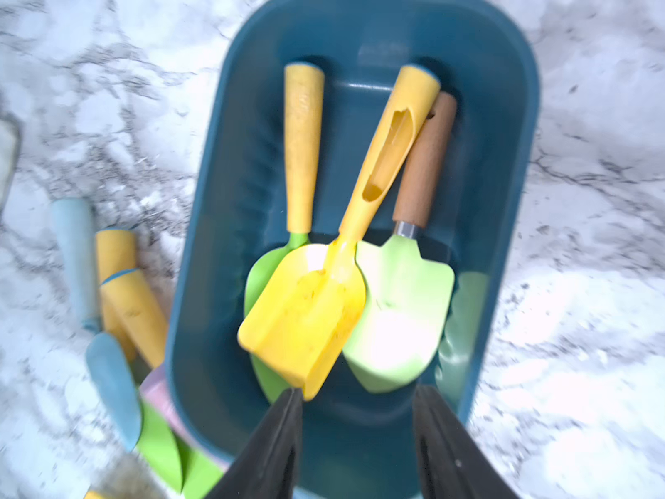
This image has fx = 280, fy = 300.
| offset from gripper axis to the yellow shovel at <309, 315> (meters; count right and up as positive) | -0.03, -0.04 |
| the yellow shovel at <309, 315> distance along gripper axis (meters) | 0.09 |
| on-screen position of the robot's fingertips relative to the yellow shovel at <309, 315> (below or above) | below |
